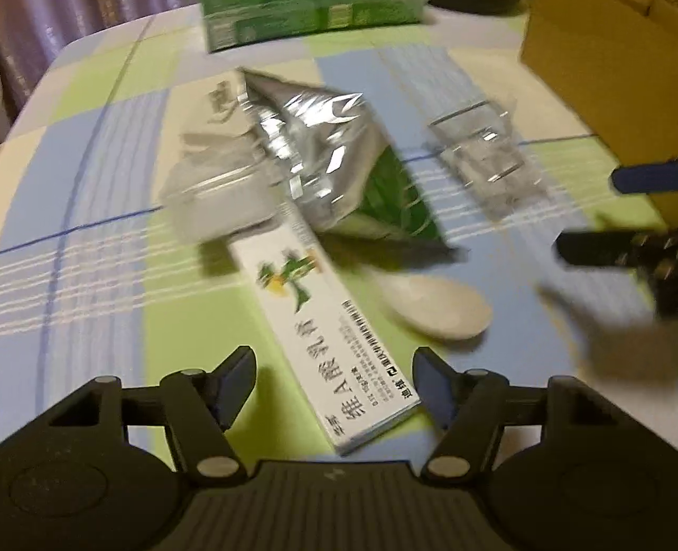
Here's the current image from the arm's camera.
Determine the additional camera distance of the checked tablecloth located at (77, 250) over the long white ointment box located at (326, 340). Report lengths in millimeters.
=> 59 mm
Of the two, the point at (441, 136) and the white ceramic spoon located at (439, 311), which one is farther back?
=> the point at (441, 136)
Which is at a greater distance from the camera, the point at (130, 348) or the point at (434, 190)?
=> the point at (434, 190)
Now find how far the long white ointment box located at (326, 340) is from the white ceramic spoon located at (439, 311). Report lengths in millimeters.
=> 61 mm
Compute the depth of the point at (319, 343) in camera coordinates. Report lengths in millimeters.
=> 165 mm
